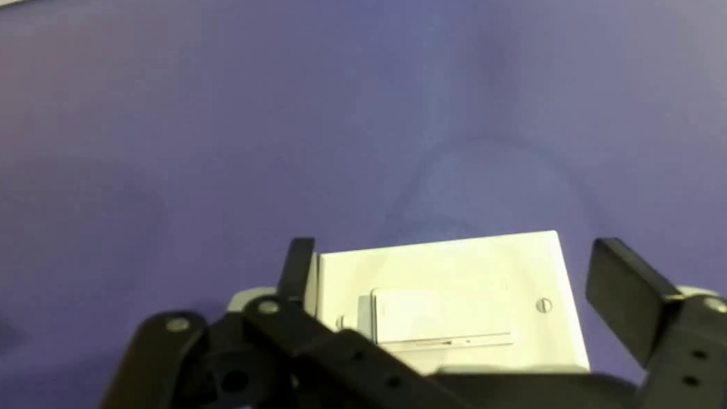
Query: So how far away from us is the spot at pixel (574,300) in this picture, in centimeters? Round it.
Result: Close to 24 centimeters.
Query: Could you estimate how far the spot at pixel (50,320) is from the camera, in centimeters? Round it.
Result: It's roughly 30 centimeters from the lens.
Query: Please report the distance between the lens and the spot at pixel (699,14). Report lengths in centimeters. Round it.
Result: Somewhere near 32 centimeters.
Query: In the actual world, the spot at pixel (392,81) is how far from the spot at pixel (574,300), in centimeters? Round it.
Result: I'd say 19 centimeters.
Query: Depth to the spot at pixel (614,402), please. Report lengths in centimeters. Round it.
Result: That's 9 centimeters.
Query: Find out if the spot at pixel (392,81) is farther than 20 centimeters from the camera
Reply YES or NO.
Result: YES
